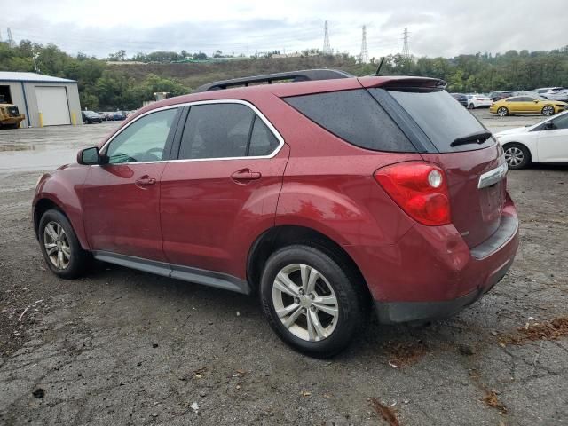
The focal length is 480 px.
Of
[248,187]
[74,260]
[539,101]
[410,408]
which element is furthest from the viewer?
[539,101]

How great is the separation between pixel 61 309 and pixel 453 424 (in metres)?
3.21

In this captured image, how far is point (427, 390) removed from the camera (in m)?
2.71

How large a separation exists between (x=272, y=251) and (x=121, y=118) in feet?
197

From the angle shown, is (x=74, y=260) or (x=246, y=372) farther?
(x=74, y=260)

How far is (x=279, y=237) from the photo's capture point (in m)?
3.19

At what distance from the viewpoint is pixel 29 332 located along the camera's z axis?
12.0ft

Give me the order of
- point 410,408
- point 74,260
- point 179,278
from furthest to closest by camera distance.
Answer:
point 74,260, point 179,278, point 410,408

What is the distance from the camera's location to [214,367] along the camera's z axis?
3057mm

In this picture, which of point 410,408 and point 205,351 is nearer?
point 410,408

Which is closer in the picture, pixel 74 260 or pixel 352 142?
pixel 352 142

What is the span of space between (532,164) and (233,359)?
9.59 m

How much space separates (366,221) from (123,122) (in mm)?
2700

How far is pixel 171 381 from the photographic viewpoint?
2922 millimetres

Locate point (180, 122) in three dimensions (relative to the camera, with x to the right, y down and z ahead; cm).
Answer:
(-81, -71, 379)

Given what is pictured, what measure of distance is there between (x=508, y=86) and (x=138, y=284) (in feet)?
248

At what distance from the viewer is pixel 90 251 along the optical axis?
4.55m

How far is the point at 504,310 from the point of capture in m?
3.68

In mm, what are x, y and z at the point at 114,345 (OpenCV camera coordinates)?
(-1187, 931, 3395)

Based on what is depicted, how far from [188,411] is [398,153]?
1.82 m

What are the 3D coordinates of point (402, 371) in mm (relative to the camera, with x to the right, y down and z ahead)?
(717, 958, 2926)

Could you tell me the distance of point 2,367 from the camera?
315cm

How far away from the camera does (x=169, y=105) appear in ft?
12.9
